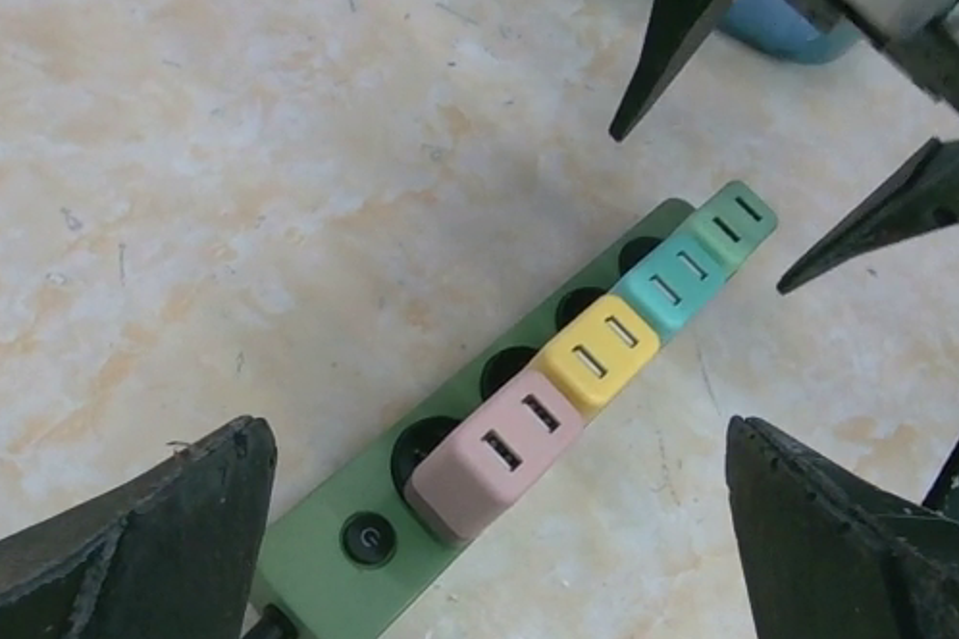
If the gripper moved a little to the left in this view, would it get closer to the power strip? yes
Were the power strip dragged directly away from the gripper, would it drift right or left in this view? left
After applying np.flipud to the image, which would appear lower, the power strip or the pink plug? the pink plug
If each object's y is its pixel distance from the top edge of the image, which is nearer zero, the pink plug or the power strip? the pink plug
